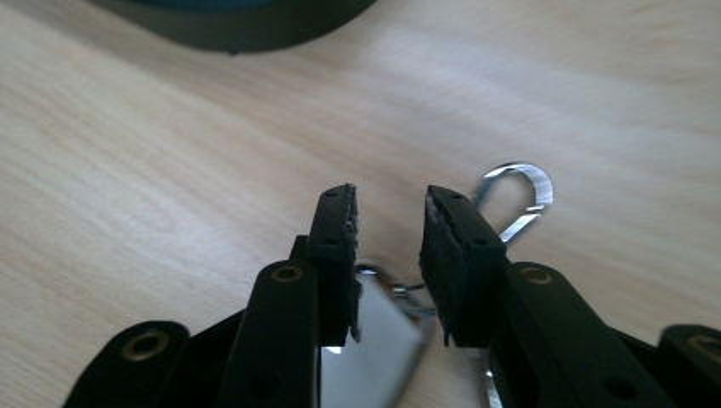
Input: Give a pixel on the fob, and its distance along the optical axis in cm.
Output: (374, 357), 13.2 cm
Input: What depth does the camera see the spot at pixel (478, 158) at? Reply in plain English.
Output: The distance from the camera to the spot at pixel (478, 158) is 13.3 cm.
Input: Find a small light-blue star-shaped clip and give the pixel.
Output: I can't answer that: there isn't a small light-blue star-shaped clip in the photo.
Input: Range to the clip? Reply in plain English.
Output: The distance from the camera to the clip is 13.2 cm.
